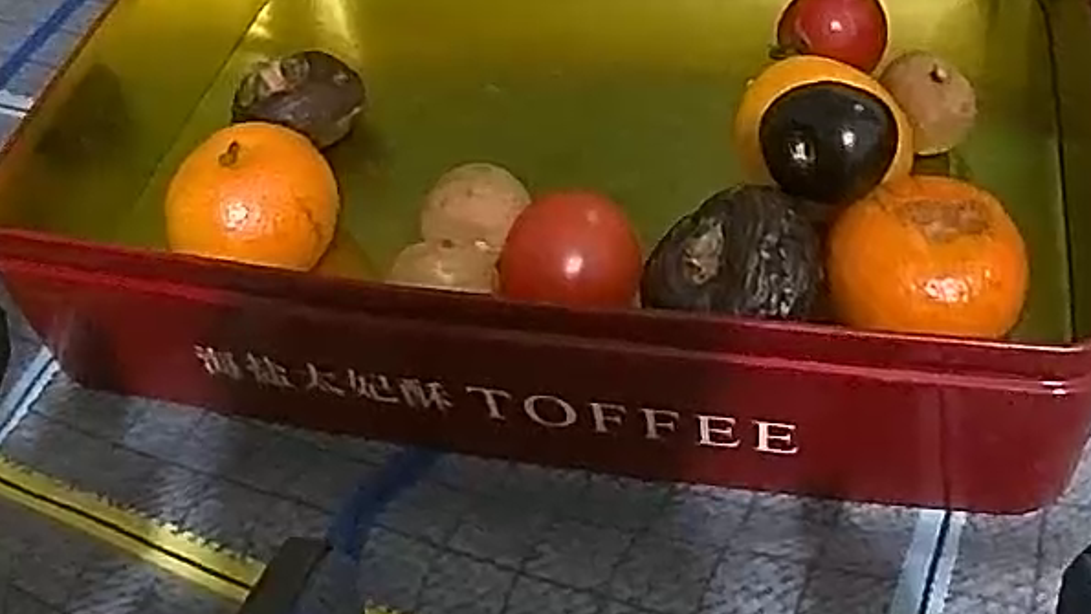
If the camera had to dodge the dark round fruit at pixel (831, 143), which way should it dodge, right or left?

Left

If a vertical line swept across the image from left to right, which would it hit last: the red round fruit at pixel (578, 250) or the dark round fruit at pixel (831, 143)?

The dark round fruit

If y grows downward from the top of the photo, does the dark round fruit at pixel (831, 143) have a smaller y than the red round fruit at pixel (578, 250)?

Yes

